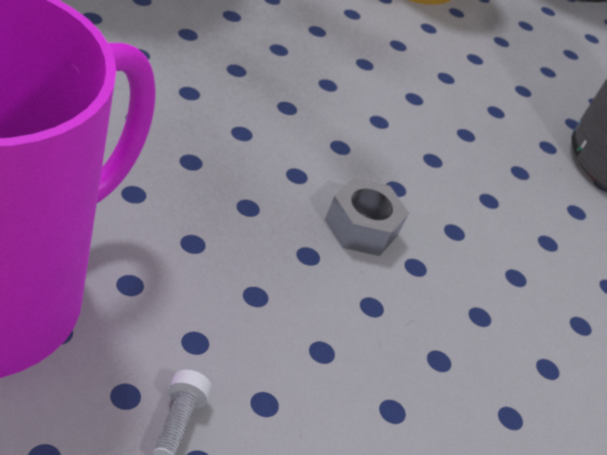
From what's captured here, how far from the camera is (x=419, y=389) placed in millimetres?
362

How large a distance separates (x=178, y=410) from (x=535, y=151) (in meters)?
0.287

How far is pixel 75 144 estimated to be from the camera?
25.3 cm

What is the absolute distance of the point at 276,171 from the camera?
432mm

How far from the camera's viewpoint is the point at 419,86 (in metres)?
0.519

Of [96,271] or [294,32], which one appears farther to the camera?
[294,32]

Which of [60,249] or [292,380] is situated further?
[292,380]

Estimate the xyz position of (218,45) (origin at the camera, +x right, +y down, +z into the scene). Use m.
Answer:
(-0.048, -0.103, 0.492)

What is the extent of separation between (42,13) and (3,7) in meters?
0.014

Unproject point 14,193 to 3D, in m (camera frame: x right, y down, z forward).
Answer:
(-0.083, -0.010, 0.249)

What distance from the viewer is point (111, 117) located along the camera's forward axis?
1.397ft

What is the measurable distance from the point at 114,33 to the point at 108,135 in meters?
0.084

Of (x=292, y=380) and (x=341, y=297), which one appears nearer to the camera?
(x=292, y=380)

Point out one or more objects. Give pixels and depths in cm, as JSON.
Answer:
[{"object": "nut", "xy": [372, 206], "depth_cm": 42.3}]

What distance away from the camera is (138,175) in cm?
40.3

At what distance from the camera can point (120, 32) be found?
0.475 metres

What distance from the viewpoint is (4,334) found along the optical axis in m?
0.296

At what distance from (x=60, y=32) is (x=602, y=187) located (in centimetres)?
33.0
